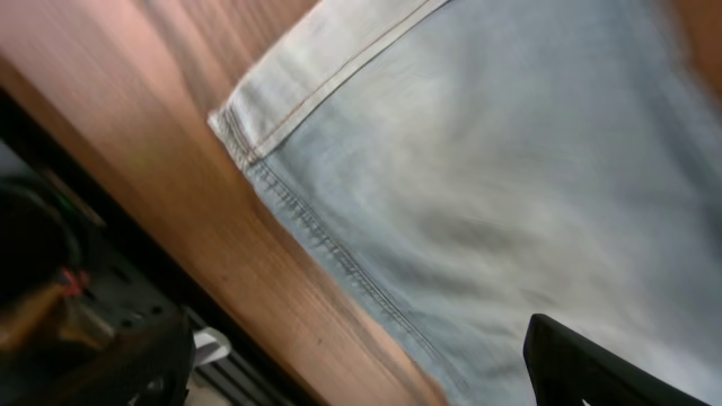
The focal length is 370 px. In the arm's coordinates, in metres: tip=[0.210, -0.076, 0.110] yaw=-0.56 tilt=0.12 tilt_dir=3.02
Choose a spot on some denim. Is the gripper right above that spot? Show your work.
Denim: at (490, 182)
Spot straight below the gripper: (386, 156)
Error right in the image ~ 0.058 m
Error up in the image ~ -0.011 m
Image right, in the arm's axes = (cos(yaw), sin(yaw)) = (cos(-0.56), sin(-0.56)) = (0.847, -0.531)
Image up, in the arm's axes = (-sin(yaw), cos(yaw)) = (0.531, 0.847)
Move = error right * image right + error up * image up = 0.058 * (0.847, -0.531) + (-0.011) * (0.531, 0.847) = (0.043, -0.040) m
New position = tip + move = (0.210, -0.076) + (0.043, -0.040) = (0.253, -0.116) m
Distance to move = sqrt(0.043**2 + (-0.040)**2) = 0.059 m
Lined up (within 0.02 m)? 0.059 >= 0.02, so no
